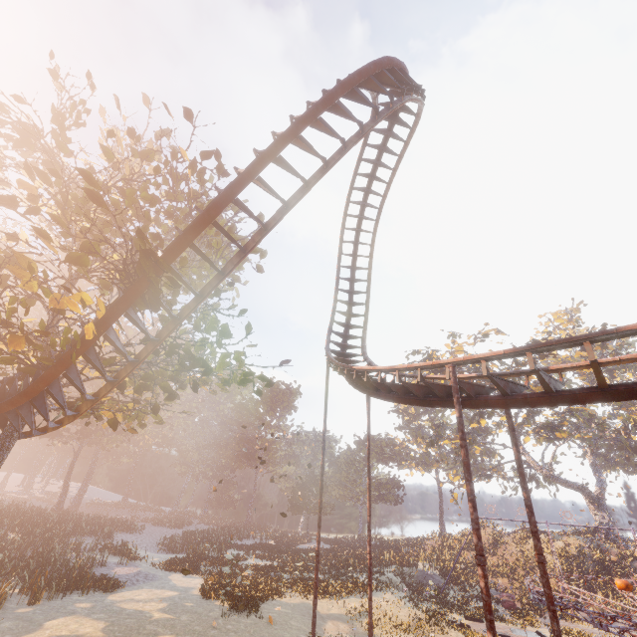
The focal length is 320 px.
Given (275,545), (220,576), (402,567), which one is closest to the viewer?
(220,576)

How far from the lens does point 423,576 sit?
31.6m

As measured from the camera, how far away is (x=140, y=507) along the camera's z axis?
65.9 metres

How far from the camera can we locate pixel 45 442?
65375mm

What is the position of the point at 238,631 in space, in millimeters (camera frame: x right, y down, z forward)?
(-3726, 14558, 14812)

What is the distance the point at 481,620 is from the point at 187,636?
778 inches

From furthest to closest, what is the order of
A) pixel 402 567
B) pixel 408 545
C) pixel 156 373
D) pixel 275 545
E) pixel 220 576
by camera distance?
1. pixel 408 545
2. pixel 275 545
3. pixel 402 567
4. pixel 220 576
5. pixel 156 373

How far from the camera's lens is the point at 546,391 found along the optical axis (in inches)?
277

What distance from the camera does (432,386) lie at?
8992 mm

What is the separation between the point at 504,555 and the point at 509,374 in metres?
41.2

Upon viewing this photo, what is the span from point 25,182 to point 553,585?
45.3 meters

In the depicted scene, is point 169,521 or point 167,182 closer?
point 167,182

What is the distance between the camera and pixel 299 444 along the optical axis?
2344 inches

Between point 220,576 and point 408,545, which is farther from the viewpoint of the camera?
point 408,545

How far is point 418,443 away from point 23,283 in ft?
216

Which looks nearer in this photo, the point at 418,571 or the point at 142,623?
the point at 142,623

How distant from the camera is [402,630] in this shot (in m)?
17.4

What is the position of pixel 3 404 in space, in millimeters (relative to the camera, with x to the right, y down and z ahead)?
(-9999, 2733, 10109)

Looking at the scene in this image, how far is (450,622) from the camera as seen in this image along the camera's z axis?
18766mm

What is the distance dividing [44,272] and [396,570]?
38.4 meters

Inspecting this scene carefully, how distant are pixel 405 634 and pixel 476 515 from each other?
656 inches

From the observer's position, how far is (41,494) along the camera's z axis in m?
69.2

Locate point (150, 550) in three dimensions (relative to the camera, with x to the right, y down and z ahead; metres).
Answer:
(-18.33, 25.40, 34.81)
